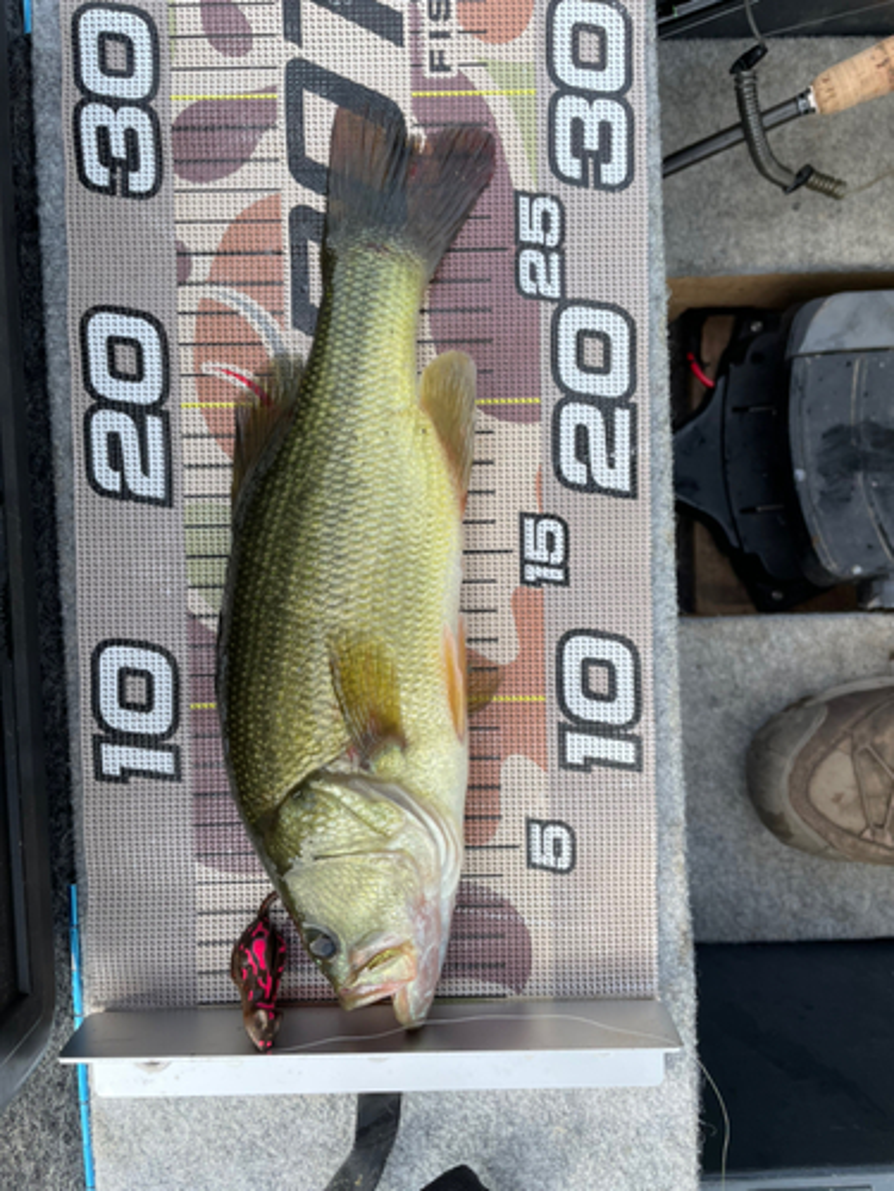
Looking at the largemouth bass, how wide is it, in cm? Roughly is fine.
7 cm

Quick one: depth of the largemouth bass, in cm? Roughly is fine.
37 cm

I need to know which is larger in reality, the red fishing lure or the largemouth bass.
The largemouth bass

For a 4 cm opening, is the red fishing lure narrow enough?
Yes

